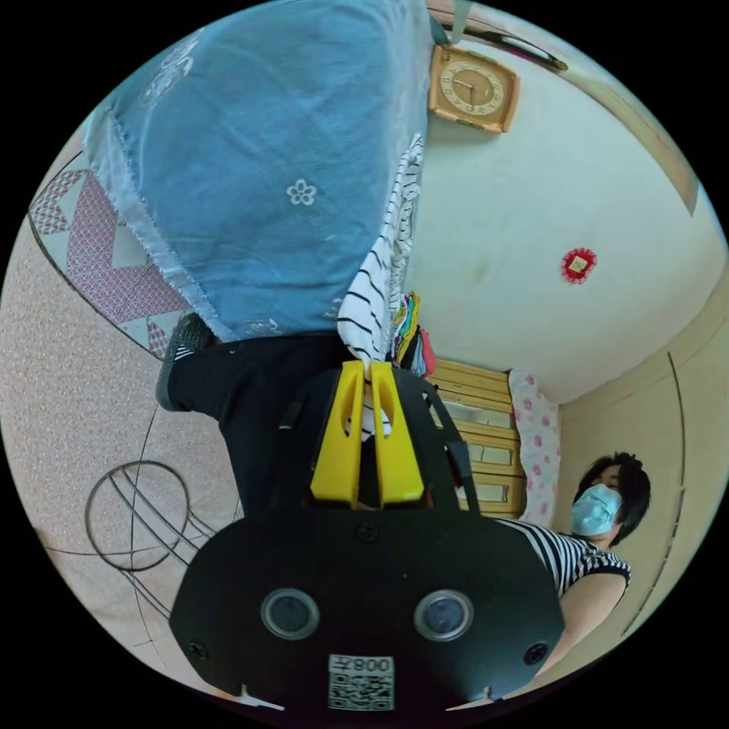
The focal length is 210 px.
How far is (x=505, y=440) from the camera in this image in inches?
84.77

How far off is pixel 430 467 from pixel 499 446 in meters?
2.71

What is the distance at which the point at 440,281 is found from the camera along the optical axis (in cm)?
163.6

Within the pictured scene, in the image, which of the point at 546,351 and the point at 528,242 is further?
the point at 546,351

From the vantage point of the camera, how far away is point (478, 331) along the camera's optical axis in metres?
2.04

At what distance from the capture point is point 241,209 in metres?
0.16

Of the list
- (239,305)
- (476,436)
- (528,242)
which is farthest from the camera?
(476,436)

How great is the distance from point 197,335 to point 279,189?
63.2cm

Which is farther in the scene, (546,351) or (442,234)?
(546,351)

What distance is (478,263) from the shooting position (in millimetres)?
1368

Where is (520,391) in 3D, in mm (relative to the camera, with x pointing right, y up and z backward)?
(1952, -300, -2336)

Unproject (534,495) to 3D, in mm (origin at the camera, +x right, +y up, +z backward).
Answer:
(1894, -1461, -1736)

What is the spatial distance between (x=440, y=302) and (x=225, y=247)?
1.89m

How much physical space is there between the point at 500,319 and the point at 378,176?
2.08 m

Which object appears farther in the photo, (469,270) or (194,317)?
(469,270)

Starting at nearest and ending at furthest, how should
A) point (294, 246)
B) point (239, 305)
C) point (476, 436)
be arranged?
point (294, 246), point (239, 305), point (476, 436)

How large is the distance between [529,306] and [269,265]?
2.07 metres

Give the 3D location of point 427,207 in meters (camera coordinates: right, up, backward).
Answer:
(0.374, 1.024, -1.103)

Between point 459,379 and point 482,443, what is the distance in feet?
2.69

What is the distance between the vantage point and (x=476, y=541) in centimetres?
4.2

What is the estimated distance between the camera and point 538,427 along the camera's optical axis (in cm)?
212.6

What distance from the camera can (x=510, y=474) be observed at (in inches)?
78.04

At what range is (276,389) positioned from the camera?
336 millimetres
